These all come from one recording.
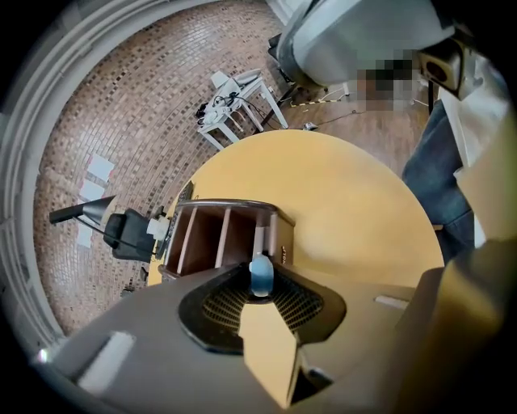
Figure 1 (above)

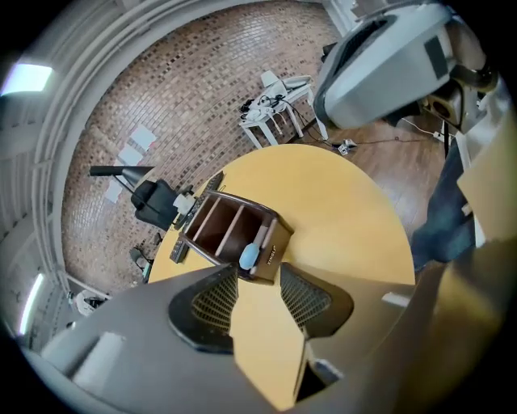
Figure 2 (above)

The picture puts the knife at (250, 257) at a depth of 0.127 m.
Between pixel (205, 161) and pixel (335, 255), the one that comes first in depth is pixel (335, 255).
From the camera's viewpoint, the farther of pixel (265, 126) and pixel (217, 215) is pixel (265, 126).
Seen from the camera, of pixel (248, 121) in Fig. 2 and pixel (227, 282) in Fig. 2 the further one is pixel (248, 121) in Fig. 2.
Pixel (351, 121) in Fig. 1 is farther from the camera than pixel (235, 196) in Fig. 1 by 0.711 m.
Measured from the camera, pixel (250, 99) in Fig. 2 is 1.327 m away.
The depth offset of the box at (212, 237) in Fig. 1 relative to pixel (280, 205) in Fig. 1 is -0.045 m.
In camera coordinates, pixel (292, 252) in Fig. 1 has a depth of 0.167 m.
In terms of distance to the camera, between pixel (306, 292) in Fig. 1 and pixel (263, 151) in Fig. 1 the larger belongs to pixel (263, 151) in Fig. 1.
